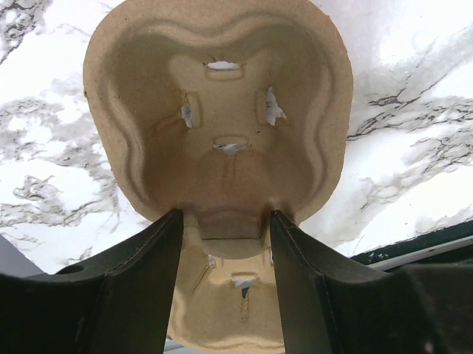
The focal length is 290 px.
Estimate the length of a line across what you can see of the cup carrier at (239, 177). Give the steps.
Real size ≈ 9.8 cm
Edges: (115, 177), (339, 177)
Size in the image = 339 - 115 = 224 px
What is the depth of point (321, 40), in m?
0.097
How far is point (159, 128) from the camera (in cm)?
13.9
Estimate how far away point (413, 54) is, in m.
0.140
